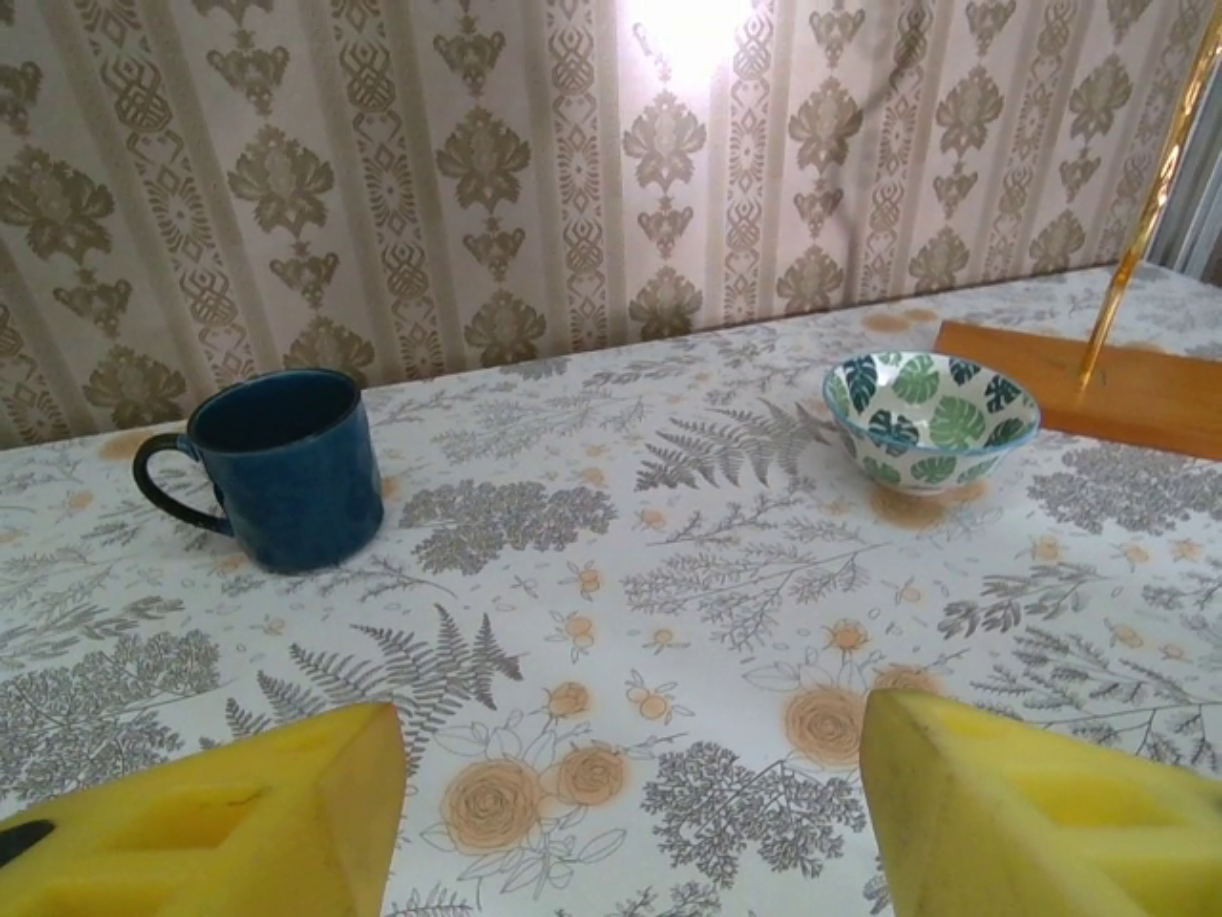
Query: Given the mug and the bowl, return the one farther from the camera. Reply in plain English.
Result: the bowl
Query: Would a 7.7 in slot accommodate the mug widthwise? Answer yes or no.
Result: yes
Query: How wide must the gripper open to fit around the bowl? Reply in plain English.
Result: My estimate is 4.5 in.
